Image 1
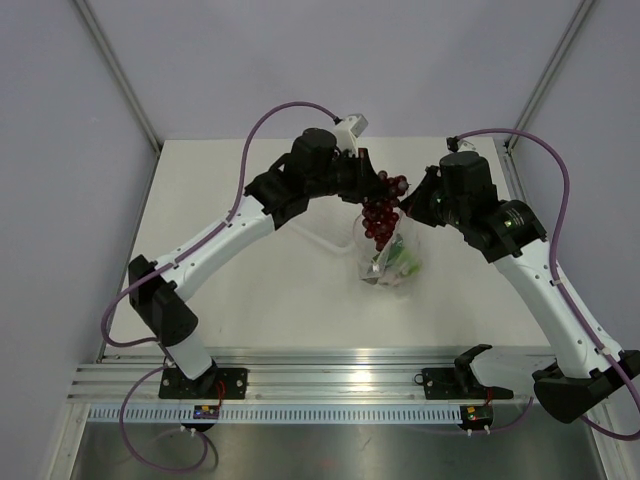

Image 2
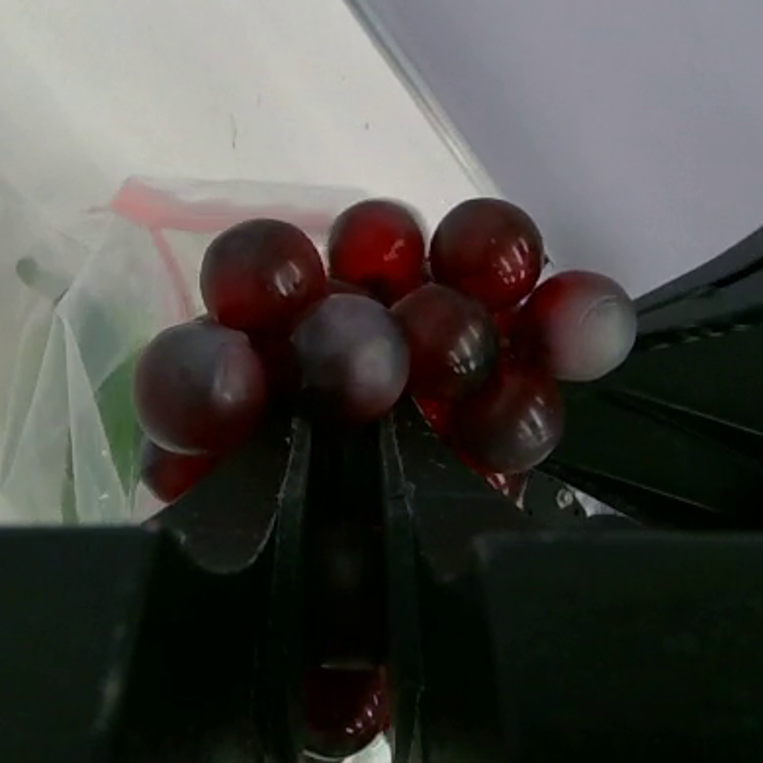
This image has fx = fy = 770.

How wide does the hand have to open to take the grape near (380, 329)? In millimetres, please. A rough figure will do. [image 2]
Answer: ~19 mm
